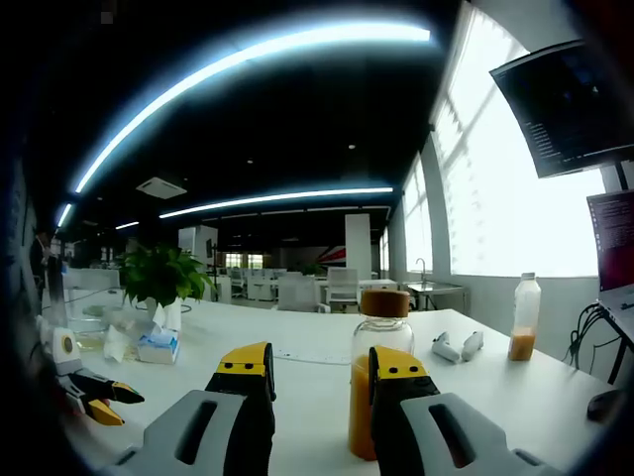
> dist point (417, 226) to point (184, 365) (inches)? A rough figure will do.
140 inches.
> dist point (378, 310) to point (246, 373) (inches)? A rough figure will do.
6 inches.
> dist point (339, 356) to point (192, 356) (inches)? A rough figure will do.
16 inches.
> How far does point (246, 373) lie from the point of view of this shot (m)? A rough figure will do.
0.07 metres.
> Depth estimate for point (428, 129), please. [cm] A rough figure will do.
250 centimetres.
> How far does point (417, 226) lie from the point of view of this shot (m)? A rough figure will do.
3.31 metres.
